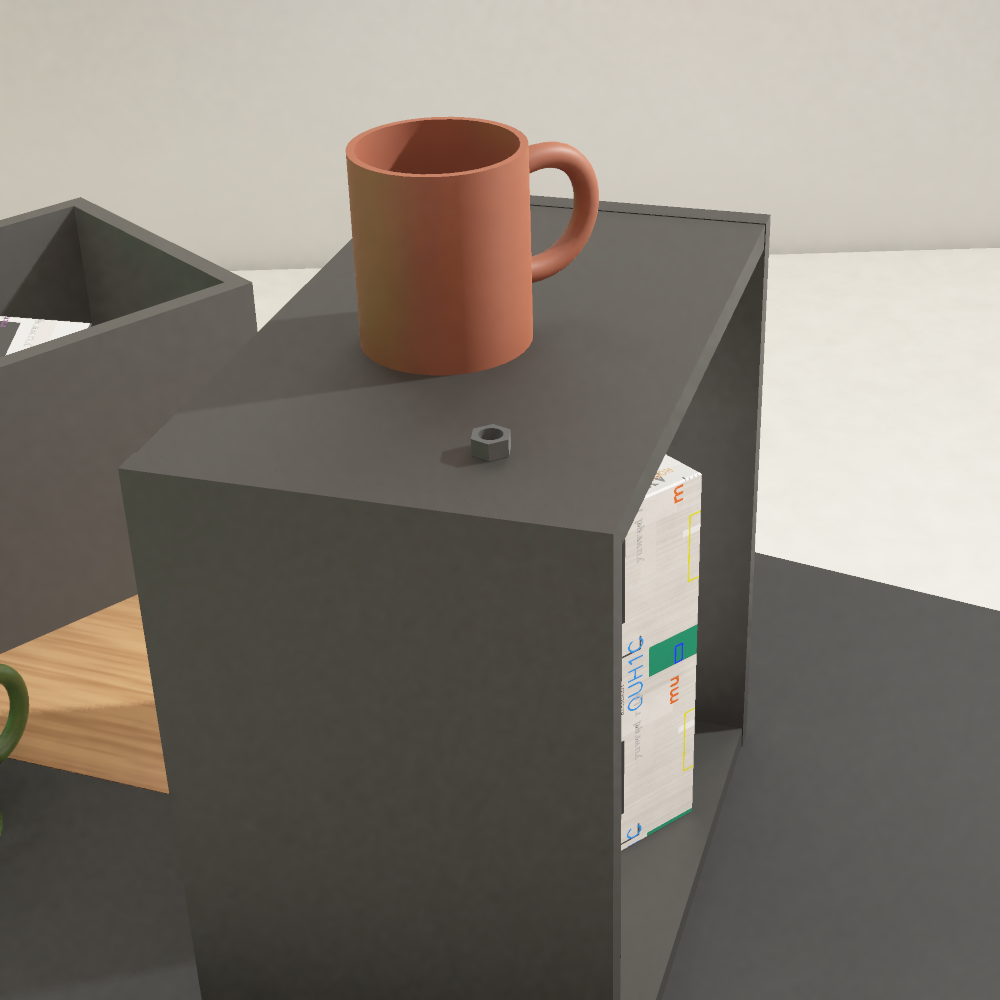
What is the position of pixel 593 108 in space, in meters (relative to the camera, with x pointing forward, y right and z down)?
(3.734, 0.195, -0.816)

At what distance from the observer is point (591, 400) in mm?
641

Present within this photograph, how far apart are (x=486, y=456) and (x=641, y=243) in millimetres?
201

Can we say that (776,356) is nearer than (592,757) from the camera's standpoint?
No

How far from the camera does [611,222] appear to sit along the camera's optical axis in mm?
791

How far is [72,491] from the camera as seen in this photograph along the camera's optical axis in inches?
39.81

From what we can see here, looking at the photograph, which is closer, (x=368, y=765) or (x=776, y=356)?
(x=368, y=765)

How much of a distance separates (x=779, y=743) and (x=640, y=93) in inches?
116.49

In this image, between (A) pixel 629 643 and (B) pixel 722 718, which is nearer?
(A) pixel 629 643

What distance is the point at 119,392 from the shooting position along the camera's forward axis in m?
1.008

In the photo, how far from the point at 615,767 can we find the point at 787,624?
0.430 meters

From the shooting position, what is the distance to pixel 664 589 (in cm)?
78.6

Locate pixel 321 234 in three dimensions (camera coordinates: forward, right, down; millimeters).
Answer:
(3872, -386, -574)

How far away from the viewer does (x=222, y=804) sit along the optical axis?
2.205 ft

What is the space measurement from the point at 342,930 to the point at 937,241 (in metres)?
3.431

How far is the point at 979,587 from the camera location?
2734 millimetres

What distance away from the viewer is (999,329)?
353.2 centimetres
